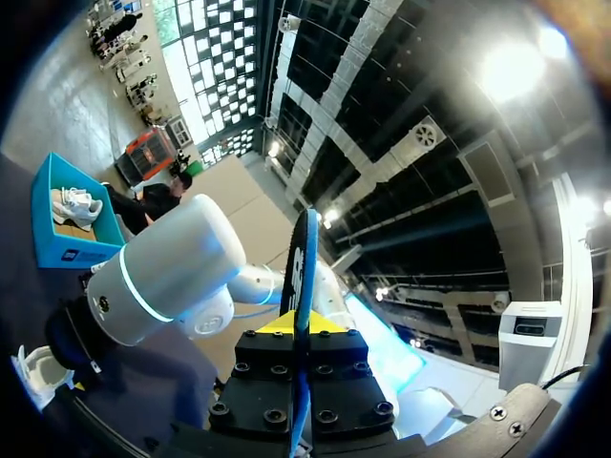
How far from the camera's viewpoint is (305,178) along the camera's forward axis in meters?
7.47

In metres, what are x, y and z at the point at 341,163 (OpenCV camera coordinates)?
(1.129, -2.110, 5.750)

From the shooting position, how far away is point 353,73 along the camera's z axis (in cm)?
340.0

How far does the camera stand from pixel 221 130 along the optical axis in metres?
6.60

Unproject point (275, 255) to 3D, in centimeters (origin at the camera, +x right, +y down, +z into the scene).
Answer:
(-30.7, 23.3, 217.0)

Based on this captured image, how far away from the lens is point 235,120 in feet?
22.14

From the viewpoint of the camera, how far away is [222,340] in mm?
1736

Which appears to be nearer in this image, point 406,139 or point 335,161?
point 406,139

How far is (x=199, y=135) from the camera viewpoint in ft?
19.76

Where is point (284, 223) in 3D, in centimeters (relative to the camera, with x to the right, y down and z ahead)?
(-22.8, -11.6, 232.9)

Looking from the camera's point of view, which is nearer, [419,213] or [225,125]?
[419,213]

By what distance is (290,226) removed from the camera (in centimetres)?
232.9

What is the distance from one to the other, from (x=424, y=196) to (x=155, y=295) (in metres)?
5.17

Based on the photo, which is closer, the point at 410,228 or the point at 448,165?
the point at 448,165

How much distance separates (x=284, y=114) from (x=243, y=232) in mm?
5728

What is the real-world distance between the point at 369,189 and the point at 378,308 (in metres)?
5.49

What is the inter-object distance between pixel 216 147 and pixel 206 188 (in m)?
5.77

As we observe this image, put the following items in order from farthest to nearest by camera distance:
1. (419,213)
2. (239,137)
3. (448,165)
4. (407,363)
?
(239,137), (419,213), (448,165), (407,363)

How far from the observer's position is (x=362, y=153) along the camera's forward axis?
485.3 centimetres

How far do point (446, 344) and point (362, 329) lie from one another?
719.9 centimetres

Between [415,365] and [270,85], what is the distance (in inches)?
312.47

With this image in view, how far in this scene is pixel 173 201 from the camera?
1707 mm

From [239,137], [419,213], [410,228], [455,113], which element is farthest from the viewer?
[239,137]
